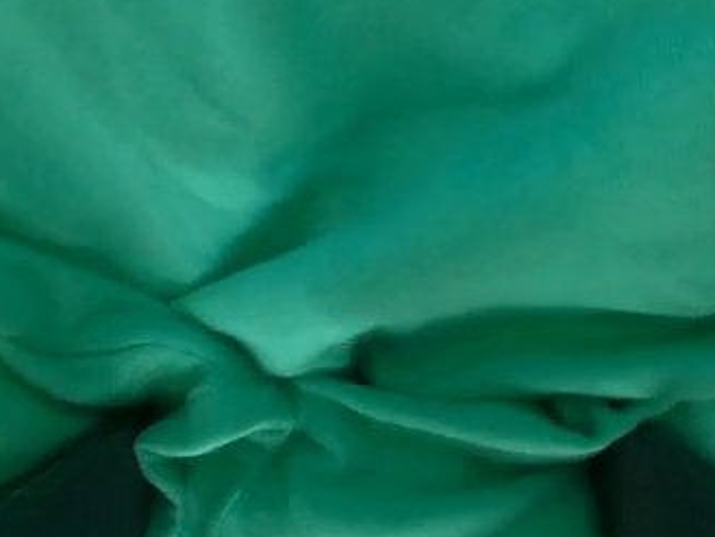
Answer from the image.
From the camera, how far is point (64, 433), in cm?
~12.6 centimetres.
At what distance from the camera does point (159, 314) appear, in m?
~0.118 metres.
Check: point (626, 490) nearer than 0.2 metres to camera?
Yes.
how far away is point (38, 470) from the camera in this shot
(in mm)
~111 millimetres.
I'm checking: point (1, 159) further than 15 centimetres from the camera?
No.
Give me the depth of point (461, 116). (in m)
~0.098 metres.
